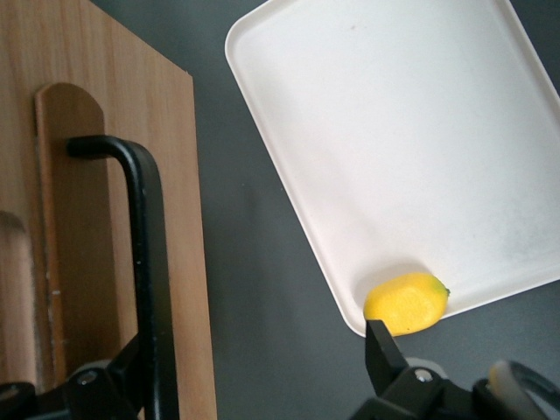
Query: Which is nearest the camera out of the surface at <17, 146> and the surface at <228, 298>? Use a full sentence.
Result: Of the two, the surface at <17, 146> and the surface at <228, 298>, the one nearest the camera is the surface at <17, 146>.
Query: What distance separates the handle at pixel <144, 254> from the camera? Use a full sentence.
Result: From the viewpoint of this photo, the handle at pixel <144, 254> is 11.5 centimeters away.
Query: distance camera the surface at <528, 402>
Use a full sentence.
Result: The range from the camera to the surface at <528, 402> is 8.3 centimeters.
